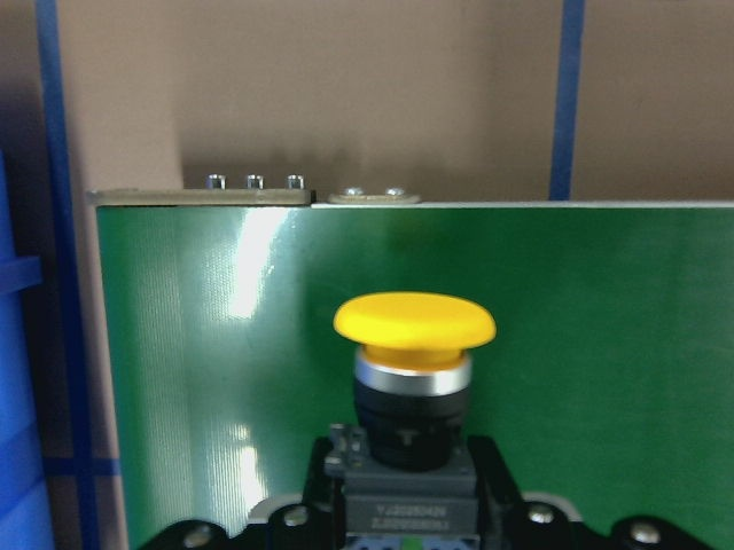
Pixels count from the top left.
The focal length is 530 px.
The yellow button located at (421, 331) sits 0.137 m from the camera.
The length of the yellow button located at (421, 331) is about 0.043 m.
